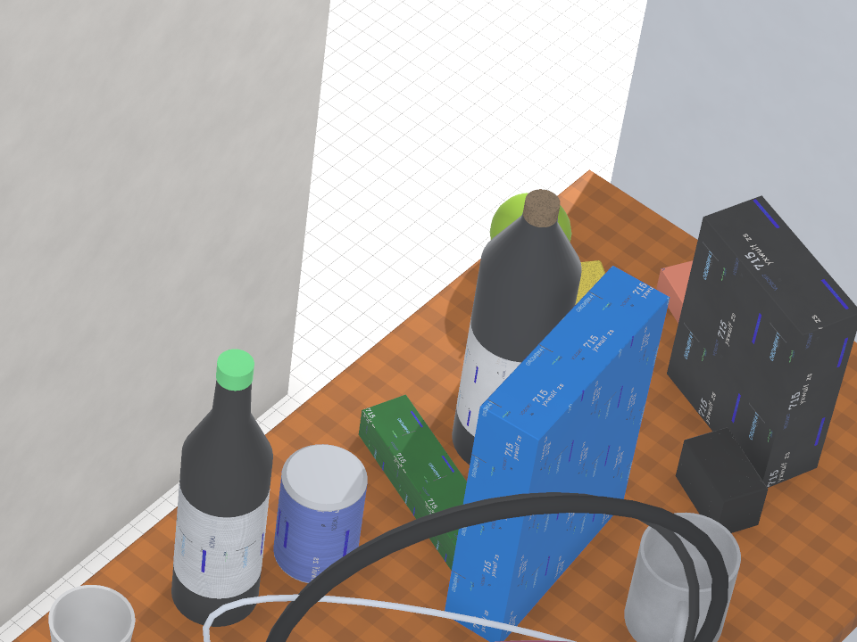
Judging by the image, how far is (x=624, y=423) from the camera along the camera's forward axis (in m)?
2.918

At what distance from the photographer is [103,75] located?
3194 millimetres

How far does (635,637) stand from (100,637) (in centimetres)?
46.8

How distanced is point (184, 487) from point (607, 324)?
0.377 m

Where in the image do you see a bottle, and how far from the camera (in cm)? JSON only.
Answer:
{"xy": [222, 501], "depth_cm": 278.3}

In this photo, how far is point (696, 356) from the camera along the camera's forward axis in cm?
309.8

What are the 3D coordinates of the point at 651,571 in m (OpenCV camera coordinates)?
(0.190, 0.214, 2.878)

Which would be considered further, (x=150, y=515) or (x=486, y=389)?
(x=150, y=515)

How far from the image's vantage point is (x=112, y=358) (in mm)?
3529

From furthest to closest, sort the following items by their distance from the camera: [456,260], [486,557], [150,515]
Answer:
1. [456,260]
2. [150,515]
3. [486,557]

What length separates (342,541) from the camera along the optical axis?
9.552 feet

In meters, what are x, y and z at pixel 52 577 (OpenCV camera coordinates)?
(-0.413, 0.282, 3.702)

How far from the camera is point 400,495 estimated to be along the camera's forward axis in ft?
9.930

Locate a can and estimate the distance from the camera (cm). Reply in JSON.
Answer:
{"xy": [319, 509], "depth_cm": 287.1}

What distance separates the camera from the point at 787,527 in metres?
3.050

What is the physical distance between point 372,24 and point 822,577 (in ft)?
5.100

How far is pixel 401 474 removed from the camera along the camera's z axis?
3010 millimetres

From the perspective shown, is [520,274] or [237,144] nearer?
[520,274]

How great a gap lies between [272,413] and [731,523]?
39.34 inches
